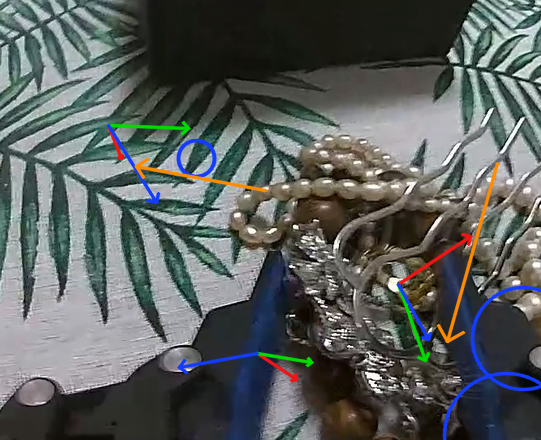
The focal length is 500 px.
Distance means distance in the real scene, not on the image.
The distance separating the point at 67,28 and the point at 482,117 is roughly 17.6 centimetres.
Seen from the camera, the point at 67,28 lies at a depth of 18.4 centimetres.
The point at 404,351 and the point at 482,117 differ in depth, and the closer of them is the point at 404,351.
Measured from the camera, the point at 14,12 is 18.5 centimetres away.
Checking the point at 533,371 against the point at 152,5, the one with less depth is the point at 533,371.
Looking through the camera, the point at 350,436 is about 11.5 centimetres away.
